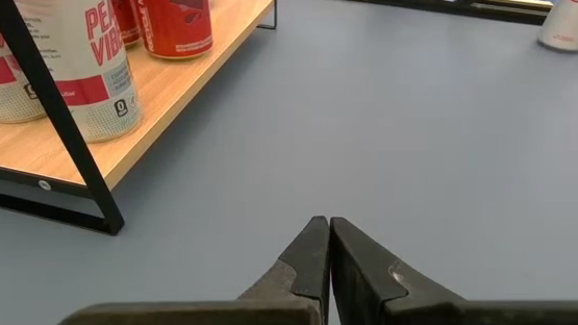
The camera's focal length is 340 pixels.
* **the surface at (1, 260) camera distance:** 21 centimetres
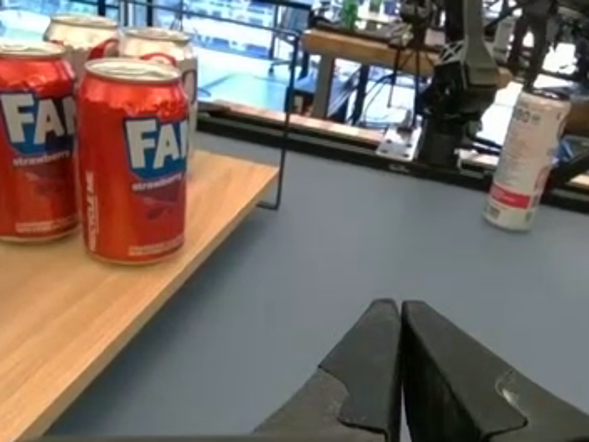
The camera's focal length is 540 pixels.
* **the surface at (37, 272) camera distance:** 35 centimetres
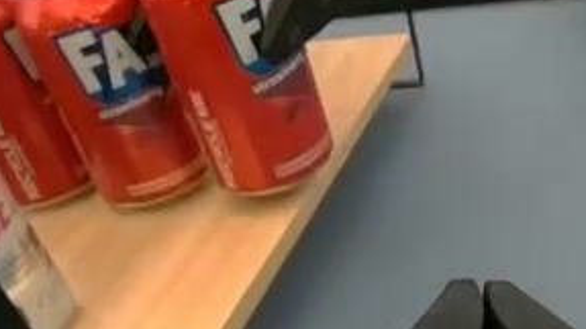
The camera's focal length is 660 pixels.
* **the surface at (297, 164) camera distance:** 35 centimetres
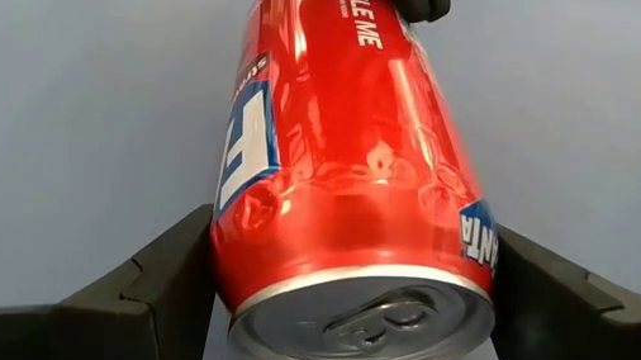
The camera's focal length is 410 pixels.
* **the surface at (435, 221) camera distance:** 7 centimetres
